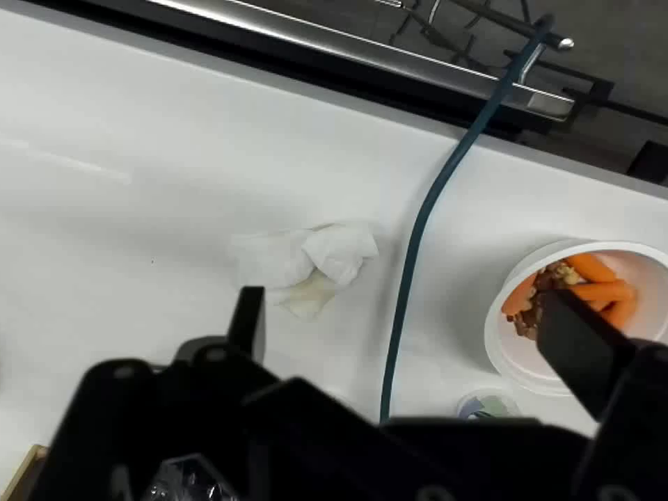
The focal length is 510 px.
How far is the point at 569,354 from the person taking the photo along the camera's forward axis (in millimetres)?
146

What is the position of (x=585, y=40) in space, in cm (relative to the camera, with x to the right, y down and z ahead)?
(60.3, -50.6, 127.0)

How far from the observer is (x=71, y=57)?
357 millimetres

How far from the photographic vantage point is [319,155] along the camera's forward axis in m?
0.394

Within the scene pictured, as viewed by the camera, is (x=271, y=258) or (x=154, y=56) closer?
(x=154, y=56)

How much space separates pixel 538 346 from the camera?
0.166 metres

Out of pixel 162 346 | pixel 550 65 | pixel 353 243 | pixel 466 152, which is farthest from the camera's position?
pixel 550 65

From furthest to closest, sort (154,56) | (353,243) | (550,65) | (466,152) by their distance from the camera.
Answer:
(550,65) > (353,243) > (466,152) > (154,56)

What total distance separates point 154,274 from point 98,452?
390 millimetres

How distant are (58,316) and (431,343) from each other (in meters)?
0.360

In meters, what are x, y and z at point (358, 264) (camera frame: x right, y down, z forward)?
(0.020, 0.012, 0.429)

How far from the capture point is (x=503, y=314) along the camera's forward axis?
459 millimetres

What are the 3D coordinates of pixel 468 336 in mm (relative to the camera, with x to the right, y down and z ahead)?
(126, 81, 487)

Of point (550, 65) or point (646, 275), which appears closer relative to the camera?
point (646, 275)

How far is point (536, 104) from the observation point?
1.399 ft

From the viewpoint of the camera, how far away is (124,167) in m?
0.400

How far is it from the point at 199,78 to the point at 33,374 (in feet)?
1.222

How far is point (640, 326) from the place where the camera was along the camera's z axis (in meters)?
0.441

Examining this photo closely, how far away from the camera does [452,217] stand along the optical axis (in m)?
0.420

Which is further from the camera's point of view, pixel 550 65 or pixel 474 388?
pixel 550 65

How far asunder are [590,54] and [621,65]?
0.275 ft

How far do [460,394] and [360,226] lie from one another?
224 millimetres

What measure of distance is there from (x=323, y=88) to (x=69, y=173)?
21.7 cm
